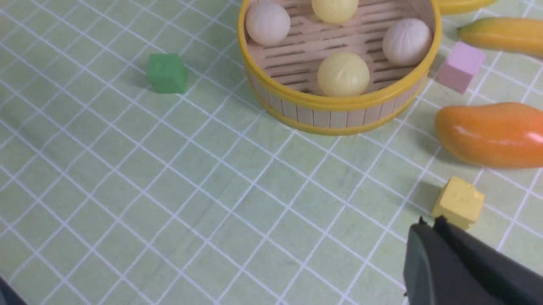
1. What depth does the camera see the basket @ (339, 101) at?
Approx. 38.6 centimetres
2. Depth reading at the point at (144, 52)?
Approx. 53.6 centimetres
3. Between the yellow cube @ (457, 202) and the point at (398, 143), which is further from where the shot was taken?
The point at (398, 143)
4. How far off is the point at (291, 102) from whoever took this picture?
Approx. 40.5 centimetres
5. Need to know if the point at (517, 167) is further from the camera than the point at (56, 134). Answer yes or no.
No
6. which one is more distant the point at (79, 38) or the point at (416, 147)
The point at (79, 38)
